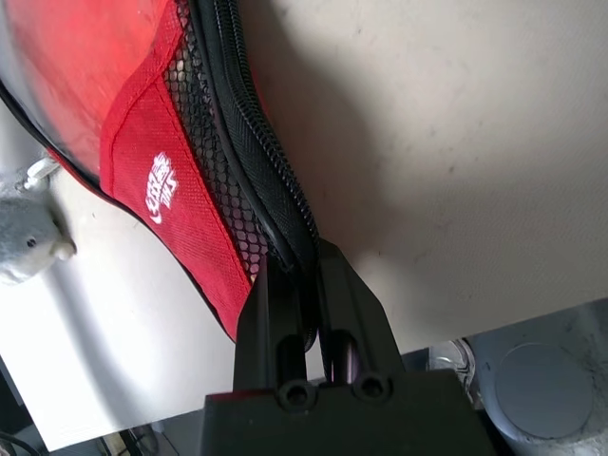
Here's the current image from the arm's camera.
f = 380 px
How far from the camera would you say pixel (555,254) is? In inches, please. Approx. 4.5in.
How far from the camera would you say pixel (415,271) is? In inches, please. Approx. 5.6in.
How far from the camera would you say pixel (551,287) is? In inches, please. Approx. 4.6in.
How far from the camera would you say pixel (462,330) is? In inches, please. Approx. 5.4in.
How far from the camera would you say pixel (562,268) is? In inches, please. Approx. 4.5in.
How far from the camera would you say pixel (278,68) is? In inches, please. Approx. 6.1in.
